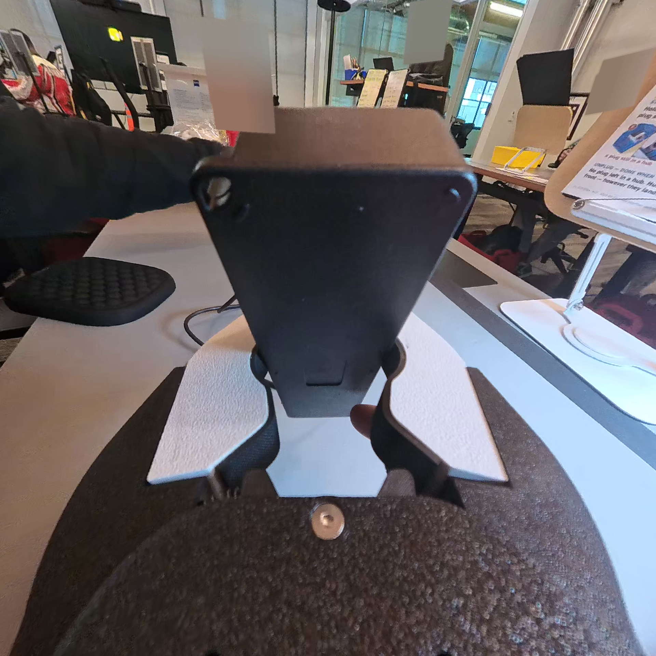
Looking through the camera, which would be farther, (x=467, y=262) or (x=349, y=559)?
(x=467, y=262)

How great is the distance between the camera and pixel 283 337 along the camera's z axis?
3.42 inches

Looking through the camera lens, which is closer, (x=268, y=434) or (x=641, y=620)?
(x=268, y=434)

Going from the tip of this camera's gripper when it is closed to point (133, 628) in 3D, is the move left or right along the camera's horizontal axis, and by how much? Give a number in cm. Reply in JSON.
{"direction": "left", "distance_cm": 2.7}

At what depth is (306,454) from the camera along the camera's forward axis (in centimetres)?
23.1

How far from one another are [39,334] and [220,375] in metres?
0.363

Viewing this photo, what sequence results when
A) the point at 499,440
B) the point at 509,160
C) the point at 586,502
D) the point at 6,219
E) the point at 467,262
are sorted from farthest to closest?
the point at 509,160 → the point at 467,262 → the point at 6,219 → the point at 586,502 → the point at 499,440

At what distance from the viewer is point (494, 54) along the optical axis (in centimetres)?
452.4

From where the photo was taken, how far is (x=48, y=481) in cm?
19.8

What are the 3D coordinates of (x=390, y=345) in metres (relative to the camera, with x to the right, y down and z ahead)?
(0.021, 0.006, 0.094)

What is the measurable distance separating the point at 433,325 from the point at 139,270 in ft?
1.399

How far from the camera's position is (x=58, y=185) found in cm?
33.1

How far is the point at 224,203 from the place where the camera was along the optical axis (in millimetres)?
48

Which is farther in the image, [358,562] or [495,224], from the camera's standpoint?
[495,224]

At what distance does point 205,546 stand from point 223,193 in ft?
0.196

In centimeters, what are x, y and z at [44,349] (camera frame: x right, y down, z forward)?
(-30.1, 2.2, 29.3)

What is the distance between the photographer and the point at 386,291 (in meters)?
0.070

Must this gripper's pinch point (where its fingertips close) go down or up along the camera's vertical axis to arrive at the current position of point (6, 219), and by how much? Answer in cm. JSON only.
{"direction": "up", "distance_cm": 11.8}

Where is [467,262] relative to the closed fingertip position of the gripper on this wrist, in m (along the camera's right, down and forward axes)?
(0.295, -0.130, 0.434)

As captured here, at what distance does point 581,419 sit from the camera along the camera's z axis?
0.285 metres

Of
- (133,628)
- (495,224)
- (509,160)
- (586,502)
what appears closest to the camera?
(133,628)

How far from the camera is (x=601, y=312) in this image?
1.361m

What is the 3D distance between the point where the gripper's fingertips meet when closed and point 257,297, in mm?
76

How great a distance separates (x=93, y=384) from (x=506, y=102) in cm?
578.5

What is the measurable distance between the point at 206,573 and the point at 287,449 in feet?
0.656

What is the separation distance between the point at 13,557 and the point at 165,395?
0.668 ft

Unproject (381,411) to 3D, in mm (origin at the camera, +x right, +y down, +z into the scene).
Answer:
(15, 23, 76)
